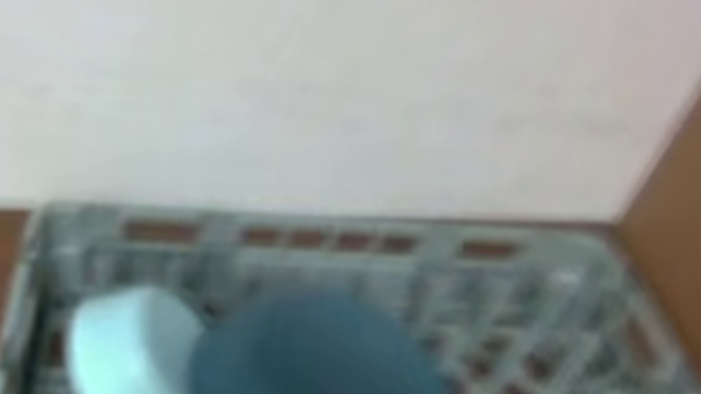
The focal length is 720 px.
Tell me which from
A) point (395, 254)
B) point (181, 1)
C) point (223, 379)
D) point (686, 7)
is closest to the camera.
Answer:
point (223, 379)

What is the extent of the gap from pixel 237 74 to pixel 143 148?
0.113m

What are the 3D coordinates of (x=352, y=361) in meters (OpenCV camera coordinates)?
(0.000, 0.111, 0.486)

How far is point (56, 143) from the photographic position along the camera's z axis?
630mm

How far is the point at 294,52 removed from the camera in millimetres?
629

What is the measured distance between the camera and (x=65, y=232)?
54.9 cm

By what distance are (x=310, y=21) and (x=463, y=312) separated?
0.946 ft

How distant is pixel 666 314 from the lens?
2.523 feet

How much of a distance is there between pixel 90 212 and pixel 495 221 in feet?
1.477

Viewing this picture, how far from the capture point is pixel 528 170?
2.568 ft

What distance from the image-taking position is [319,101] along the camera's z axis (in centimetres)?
66.8

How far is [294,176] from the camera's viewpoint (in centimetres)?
71.8

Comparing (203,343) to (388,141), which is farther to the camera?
(388,141)

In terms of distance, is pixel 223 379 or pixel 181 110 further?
pixel 181 110

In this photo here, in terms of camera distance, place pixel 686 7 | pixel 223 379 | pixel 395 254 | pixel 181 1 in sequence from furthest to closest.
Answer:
pixel 686 7, pixel 395 254, pixel 181 1, pixel 223 379

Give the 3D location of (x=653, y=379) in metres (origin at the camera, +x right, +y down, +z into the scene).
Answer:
(0.228, 0.140, 0.581)

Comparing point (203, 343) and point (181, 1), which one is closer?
point (203, 343)

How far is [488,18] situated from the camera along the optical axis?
653 mm

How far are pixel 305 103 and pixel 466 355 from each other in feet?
0.861

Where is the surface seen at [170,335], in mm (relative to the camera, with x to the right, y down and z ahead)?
(-121, 93, 470)

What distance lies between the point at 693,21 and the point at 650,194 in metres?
0.190

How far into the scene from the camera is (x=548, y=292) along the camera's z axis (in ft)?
2.233

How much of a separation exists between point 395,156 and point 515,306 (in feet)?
0.596
